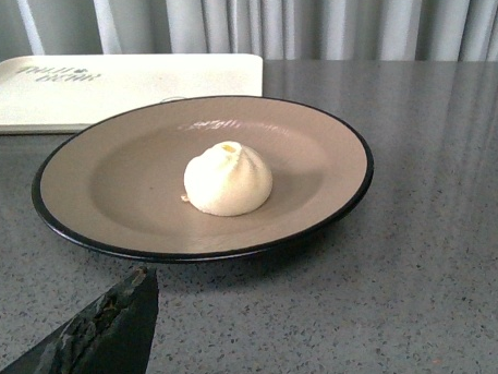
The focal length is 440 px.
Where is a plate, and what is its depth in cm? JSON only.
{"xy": [108, 189], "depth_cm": 30.2}
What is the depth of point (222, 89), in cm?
56.9
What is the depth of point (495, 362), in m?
0.214
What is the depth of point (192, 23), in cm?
68.1
